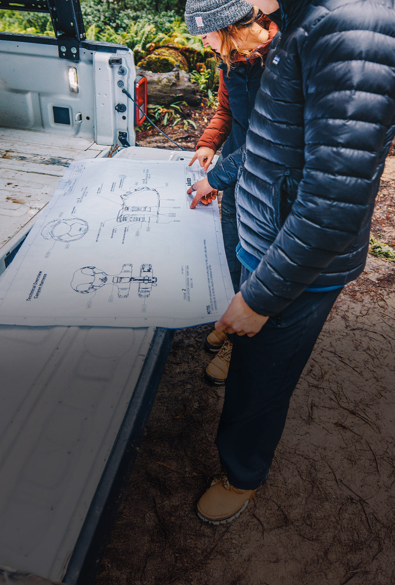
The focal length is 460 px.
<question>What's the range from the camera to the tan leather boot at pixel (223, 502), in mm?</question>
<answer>1907</answer>
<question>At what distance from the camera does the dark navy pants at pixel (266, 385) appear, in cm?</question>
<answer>154.3</answer>
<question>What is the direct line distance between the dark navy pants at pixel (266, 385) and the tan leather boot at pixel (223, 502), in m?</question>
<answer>0.677</answer>
